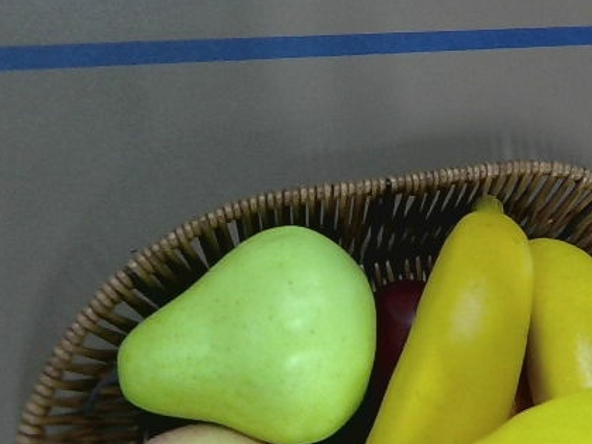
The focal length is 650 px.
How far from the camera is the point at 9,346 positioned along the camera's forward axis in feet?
0.861

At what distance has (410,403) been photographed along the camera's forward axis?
20.8cm

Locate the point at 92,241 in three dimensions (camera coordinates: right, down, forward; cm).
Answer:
(-8.3, 0.8, 27.1)

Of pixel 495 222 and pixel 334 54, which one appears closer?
pixel 495 222

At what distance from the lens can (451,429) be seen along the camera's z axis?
202 mm

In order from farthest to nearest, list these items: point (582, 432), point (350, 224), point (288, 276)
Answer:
1. point (350, 224)
2. point (288, 276)
3. point (582, 432)

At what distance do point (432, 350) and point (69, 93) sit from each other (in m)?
0.178

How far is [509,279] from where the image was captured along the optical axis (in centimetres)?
21.4

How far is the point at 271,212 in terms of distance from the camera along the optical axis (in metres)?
0.249

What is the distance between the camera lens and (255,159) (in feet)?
0.944

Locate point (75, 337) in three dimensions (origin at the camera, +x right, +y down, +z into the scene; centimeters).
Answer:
(-7.6, 4.0, 23.0)

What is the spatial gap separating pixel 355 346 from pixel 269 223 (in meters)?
0.061

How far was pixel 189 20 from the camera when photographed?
28.4cm

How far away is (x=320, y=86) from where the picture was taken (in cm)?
29.6

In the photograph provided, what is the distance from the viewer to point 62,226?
0.269m

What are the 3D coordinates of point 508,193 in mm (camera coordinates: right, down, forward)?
(93, -12, 279)

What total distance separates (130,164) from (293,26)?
96mm

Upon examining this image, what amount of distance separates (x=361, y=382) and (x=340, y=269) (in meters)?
0.039

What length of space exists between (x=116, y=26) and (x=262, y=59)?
0.064 meters

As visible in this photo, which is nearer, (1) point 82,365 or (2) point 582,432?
(2) point 582,432

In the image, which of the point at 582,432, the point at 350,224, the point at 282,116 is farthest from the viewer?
the point at 282,116

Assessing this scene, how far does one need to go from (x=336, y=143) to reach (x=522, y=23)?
11.8 cm

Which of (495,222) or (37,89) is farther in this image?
(37,89)
